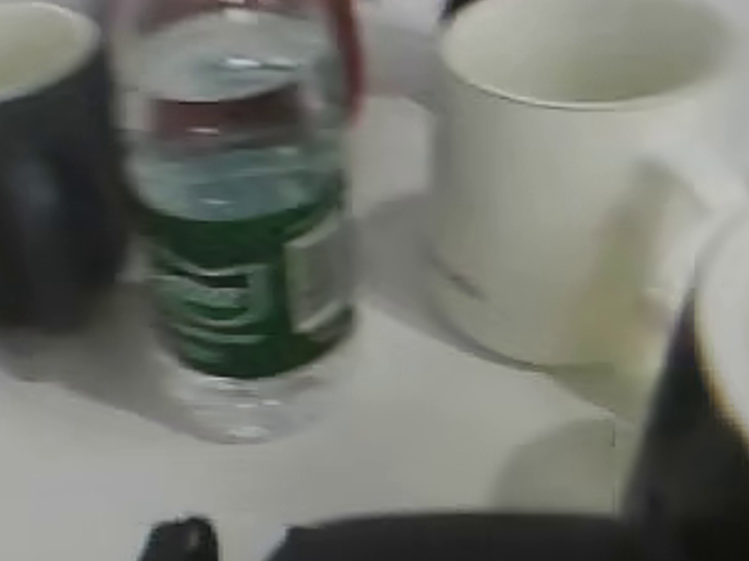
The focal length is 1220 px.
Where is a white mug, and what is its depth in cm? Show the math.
Location: (584, 184)
Opposite edges: (435, 169), (742, 179)
Apparent span = √((742 - 435)² + (179 - 169)²) = 307 px
Physical span ≈ 8.5 cm
Depth = focal length · physical span / apparent span = 1220 · 8.5 / 307 = 33.8 cm
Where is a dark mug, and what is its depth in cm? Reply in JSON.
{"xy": [50, 184], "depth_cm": 35.5}
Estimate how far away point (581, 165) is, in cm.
32.1
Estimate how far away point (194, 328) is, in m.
0.330
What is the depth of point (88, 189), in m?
0.373
